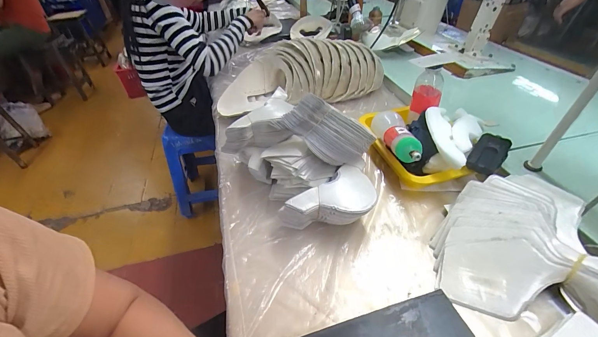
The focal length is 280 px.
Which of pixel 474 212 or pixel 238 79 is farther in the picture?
pixel 238 79

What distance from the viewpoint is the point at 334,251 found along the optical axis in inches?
17.85

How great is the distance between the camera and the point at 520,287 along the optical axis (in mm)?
368

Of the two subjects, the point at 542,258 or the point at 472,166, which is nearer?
the point at 542,258

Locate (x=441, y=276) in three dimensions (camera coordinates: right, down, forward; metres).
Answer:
(0.205, 0.155, 0.404)

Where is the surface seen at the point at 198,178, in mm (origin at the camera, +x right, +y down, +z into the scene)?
(-598, 59, 1671)

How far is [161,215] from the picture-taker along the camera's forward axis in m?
1.479

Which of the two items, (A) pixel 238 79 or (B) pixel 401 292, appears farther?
(A) pixel 238 79

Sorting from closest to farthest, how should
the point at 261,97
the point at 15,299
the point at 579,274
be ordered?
the point at 15,299 → the point at 579,274 → the point at 261,97

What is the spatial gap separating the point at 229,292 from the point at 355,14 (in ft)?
3.201

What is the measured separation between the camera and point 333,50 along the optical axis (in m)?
0.754

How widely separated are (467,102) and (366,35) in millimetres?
422

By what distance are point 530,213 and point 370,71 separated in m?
0.550

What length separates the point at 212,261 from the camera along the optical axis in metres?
1.234

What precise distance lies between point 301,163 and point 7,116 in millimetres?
2317

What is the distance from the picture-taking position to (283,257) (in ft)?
1.465

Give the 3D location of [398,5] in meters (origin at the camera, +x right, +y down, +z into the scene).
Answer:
(0.420, -0.684, 1.176)

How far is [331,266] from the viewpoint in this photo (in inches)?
17.09

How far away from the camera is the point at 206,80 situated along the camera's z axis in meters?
1.005

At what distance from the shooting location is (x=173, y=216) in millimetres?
1479

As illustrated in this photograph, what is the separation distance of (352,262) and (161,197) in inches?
55.10

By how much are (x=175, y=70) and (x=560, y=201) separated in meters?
1.099

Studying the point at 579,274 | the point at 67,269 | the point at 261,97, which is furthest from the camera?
the point at 261,97
